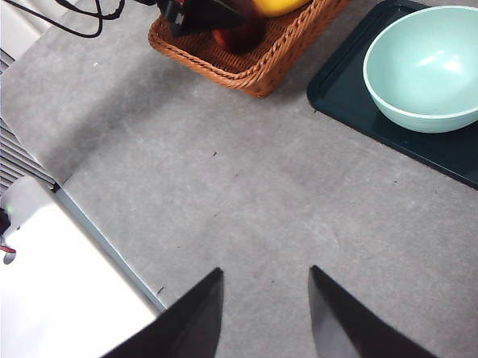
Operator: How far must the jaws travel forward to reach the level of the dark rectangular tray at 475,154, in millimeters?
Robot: 201 mm
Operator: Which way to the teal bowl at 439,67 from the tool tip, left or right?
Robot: right
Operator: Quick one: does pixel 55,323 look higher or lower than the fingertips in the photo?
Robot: lower
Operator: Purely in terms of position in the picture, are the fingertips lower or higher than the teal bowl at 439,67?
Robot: lower
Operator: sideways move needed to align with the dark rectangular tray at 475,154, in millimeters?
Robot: right 182 mm
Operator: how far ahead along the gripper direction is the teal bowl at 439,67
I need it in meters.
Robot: 0.270 m
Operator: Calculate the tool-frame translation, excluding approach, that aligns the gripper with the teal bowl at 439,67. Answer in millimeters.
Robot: right 170 mm and up 56 mm
